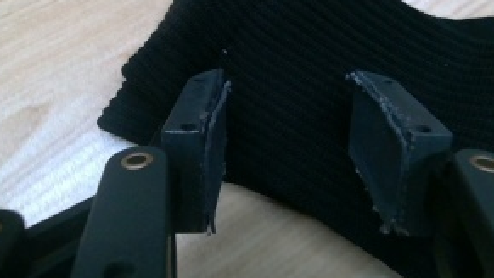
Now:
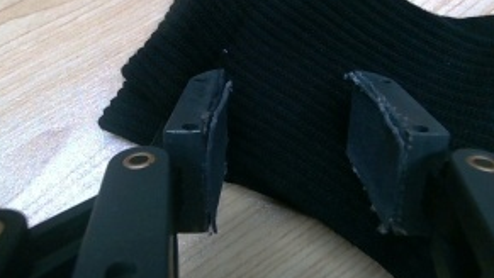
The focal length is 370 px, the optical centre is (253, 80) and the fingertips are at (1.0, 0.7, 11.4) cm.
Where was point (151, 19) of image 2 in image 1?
[130, 0]
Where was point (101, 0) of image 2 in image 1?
out of view
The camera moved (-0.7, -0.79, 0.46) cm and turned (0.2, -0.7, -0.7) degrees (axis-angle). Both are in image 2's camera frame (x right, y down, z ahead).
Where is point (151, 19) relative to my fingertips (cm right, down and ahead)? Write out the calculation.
Same point in image 1: (130, 0)
Lens distortion: small
Without the rotation = (130, 0) rotated by (-0.2, 0.7, 0.7) degrees = (136, 0)
Parallax in y = 0 − 19 = -19 px
Pixels from centre = 0 − 80 = -80 px
Depth = (focal length × move down − pixels from centre × move ahead) ÷ parallax = (370 × (-0.79) − (-80) × 0.46) ÷ (-19) = (-292.3 − (-36.8)) ÷ (-19) = -255.5 ÷ (-19) = 13.4 cm
Right of the camera = (x − centre x) × depth ÷ focal length = (151 − 253) × 13.4 ÷ 370 = -3.7 cm
Down from the camera = (y − centre y) × depth ÷ focal length = (19 − 80) × 13.4 ÷ 370 = -2.2 cm
Offset = (right, down, depth) − fingertips = (-3.7, -2.2, 13.4) − (1.0, 0.7, 11.4) = (-4.7, -2.9, 2.0) cm
Between the fingers? no
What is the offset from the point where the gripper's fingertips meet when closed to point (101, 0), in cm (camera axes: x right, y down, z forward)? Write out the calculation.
Same point in image 1: out of view, so can't triangulate
Estimated depth ≈ 13.6 cm
Right of the camera = (x − centre x) × depth ÷ focal length = (101 − 253) × 13.6 ÷ 370 = -5.6 cm
Down from the camera = (y − centre y) × depth ÷ focal length = (0 − 80) × 13.6 ÷ 370 = -2.9 cm
Offset = (right, down, depth) − fingertips = (-5.6, -2.9, 13.6) − (1.0, 0.7, 11.4) = (-6.6, -3.6, 2.2) cm
Between the fingers? no
